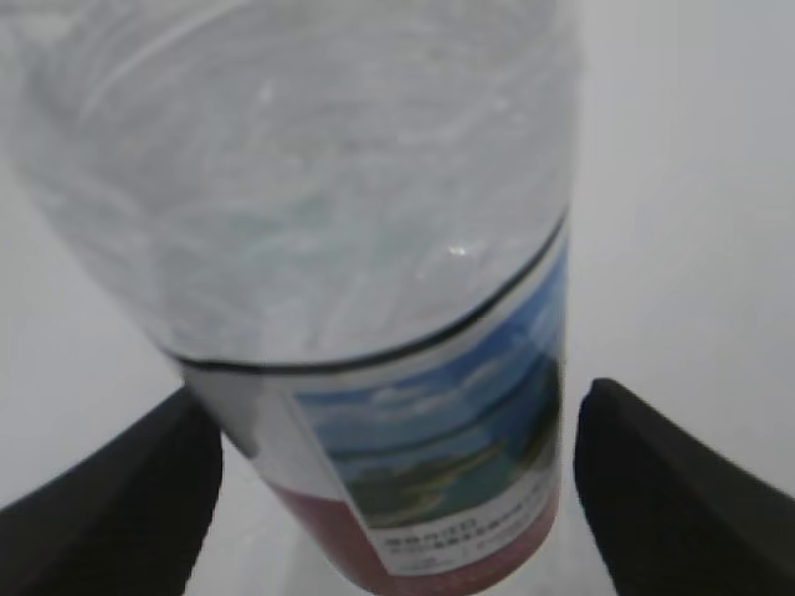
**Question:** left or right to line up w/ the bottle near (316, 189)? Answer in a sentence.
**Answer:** Relative to the end effector, the bottle near (316, 189) falls on the left.

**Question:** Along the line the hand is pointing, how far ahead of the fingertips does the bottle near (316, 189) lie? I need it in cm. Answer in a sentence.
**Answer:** Looking down the gripper's axis, the fingertips are behind the bottle near (316, 189) by 17.2 centimetres.

